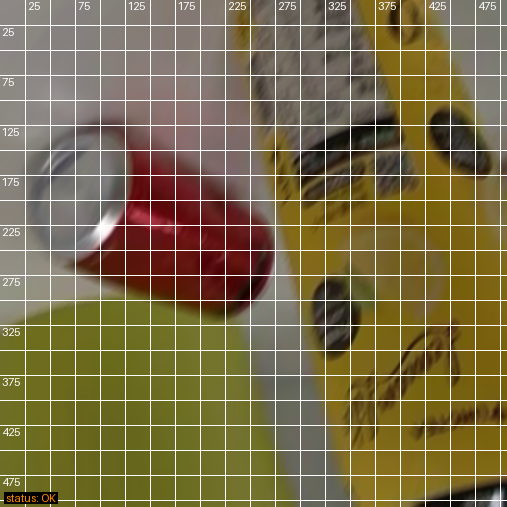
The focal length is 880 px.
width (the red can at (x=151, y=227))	5.7 cm.
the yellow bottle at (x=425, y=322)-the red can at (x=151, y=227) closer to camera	The yellow bottle.
